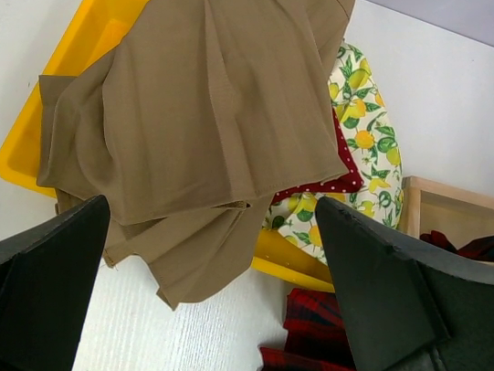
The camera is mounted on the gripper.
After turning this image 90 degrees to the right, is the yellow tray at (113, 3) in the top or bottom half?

top

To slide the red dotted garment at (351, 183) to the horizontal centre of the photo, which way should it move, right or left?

left

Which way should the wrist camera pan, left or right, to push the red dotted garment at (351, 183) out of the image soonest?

left

